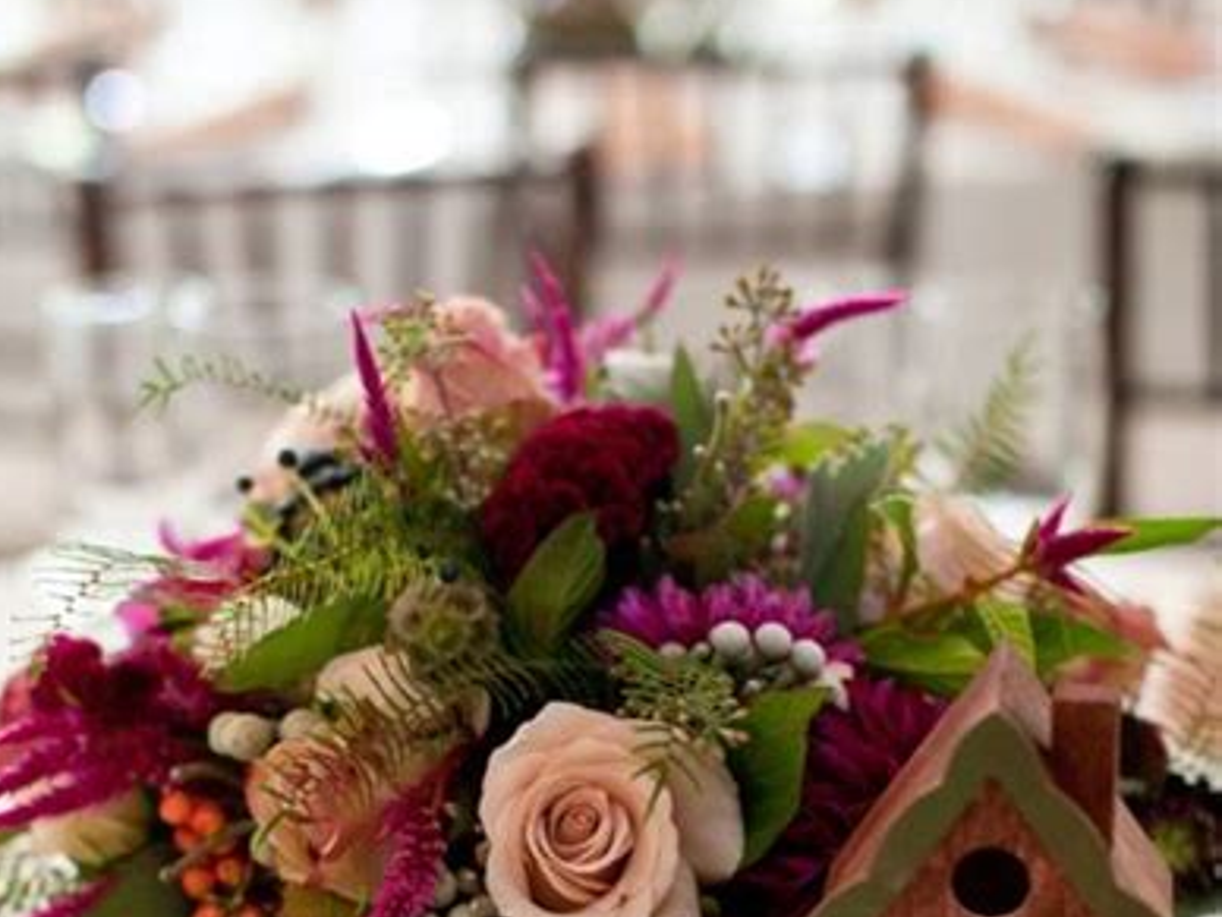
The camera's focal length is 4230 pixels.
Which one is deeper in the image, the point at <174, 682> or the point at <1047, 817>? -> The point at <174, 682>.
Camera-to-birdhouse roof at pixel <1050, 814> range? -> 39.7 inches.
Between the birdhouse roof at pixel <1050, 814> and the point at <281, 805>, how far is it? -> 8.8 inches.
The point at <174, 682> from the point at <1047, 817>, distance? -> 11.1 inches.
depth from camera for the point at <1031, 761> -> 39.7 inches.
